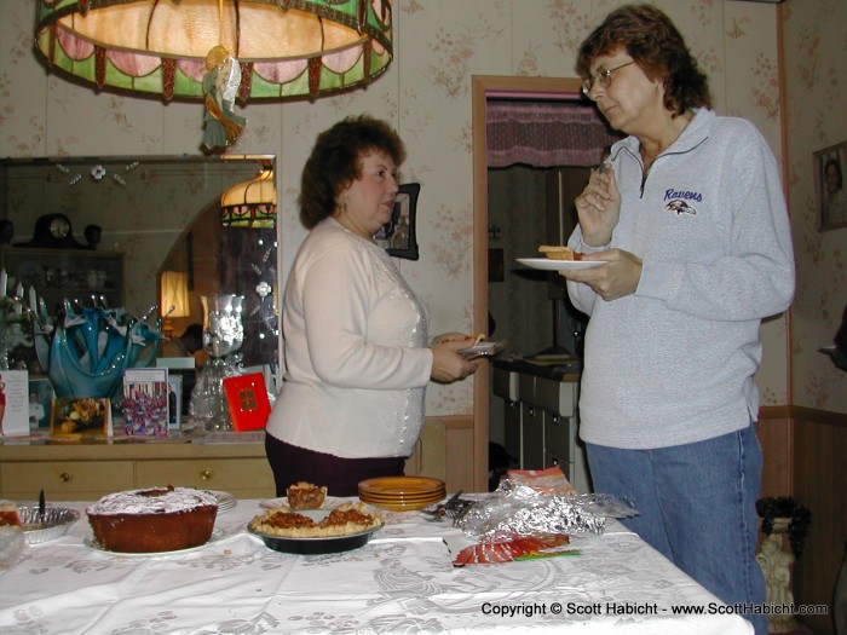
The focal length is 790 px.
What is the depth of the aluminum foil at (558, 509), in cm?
127.7
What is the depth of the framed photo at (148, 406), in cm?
281.1
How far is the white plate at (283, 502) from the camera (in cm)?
151.9
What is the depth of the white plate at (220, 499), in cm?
150.9
